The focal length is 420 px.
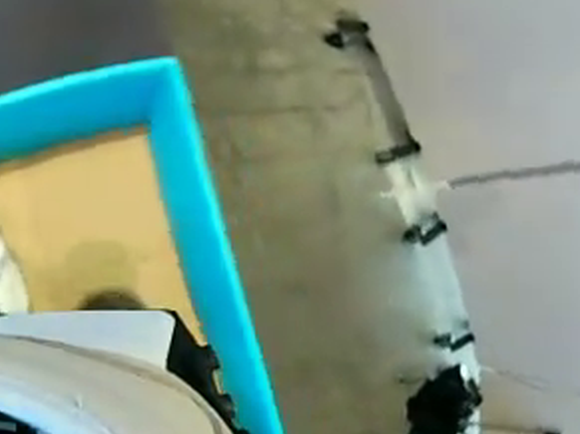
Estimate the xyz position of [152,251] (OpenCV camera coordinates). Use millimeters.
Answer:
(-140, 33, 413)

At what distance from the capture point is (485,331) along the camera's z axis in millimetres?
1519

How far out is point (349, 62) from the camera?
1.572 metres

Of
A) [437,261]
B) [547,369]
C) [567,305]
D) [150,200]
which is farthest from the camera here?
[437,261]

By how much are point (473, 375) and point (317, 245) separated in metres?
0.945

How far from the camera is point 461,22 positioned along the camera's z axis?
1.167m

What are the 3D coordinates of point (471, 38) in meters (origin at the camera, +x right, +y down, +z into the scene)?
(0.570, -0.588, 1.161)

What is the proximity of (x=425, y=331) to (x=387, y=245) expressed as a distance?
410 millimetres

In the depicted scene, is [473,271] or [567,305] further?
[473,271]

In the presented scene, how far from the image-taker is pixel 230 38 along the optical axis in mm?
1345

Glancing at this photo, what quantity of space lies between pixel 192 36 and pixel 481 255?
4.131 feet

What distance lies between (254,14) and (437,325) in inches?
55.94

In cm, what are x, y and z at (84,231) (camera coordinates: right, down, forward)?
(-20.2, 0.8, 38.3)

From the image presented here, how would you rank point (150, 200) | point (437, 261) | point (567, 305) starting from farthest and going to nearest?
point (437, 261) > point (567, 305) > point (150, 200)

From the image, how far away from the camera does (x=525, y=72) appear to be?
1.050 metres

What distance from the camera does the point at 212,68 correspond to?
51.36 inches

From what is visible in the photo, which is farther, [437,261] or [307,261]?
[437,261]

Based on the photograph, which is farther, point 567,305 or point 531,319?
point 531,319

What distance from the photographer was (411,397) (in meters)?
1.572

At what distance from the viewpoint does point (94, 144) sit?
15.60 inches

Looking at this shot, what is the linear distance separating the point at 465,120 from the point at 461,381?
107.7cm

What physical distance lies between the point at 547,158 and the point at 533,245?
30.5 centimetres

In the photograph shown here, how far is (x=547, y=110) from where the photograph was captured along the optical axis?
1.034m
